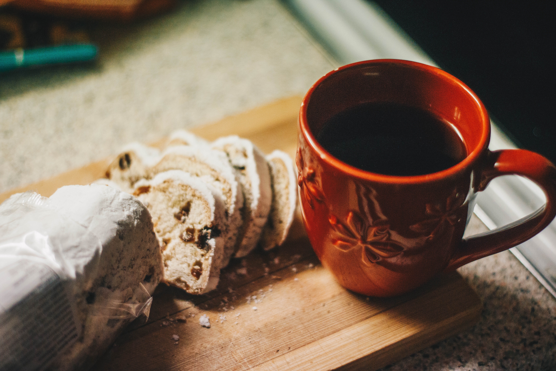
Q: what is the distance from camera to the sliced stollen loaf at (x=187, y=228) minus the distance to the mug rim at (x=395, y=177)
A: The sliced stollen loaf at (x=187, y=228) is farther by 7.1 centimeters.
Q: distance camera the black coffee in mug
A: Its depth is about 27.6 centimeters.
Q: Is the point at (x=28, y=258) at a shallower depth than the point at (x=395, y=129)? (Y/N)
A: Y
Q: Is the point at (x=512, y=106) at a shallower depth than the point at (x=172, y=264)? (Y/N)
A: N
